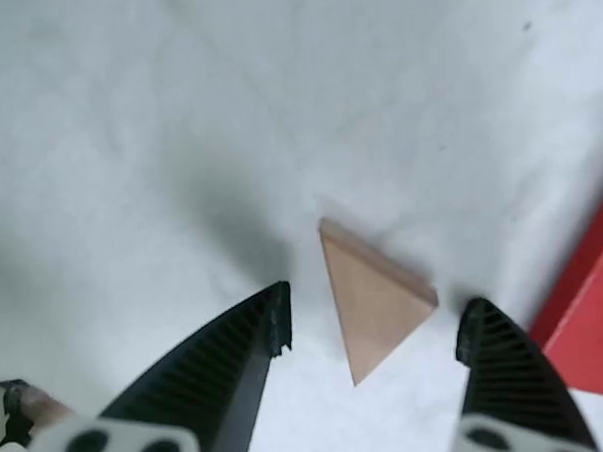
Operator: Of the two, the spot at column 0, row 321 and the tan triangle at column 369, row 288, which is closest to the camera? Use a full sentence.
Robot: Checking the spot at column 0, row 321 against the tan triangle at column 369, row 288, the one with less depth is the tan triangle at column 369, row 288.
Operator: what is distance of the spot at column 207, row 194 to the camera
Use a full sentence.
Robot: The image puts the spot at column 207, row 194 at a depth of 4.6 inches.
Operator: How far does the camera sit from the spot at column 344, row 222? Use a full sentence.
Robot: In this image, the depth of the spot at column 344, row 222 is roughly 4.6 inches.
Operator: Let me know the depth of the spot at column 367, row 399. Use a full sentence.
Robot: The camera sees the spot at column 367, row 399 at a depth of 5.8 inches.
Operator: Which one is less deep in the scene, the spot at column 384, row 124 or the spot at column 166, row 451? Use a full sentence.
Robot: When the spot at column 384, row 124 and the spot at column 166, row 451 are compared by distance to the camera, the closer is the spot at column 166, row 451.
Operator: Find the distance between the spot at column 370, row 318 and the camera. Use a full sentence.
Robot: From where the picture was taken, the spot at column 370, row 318 is about 5.0 inches away.
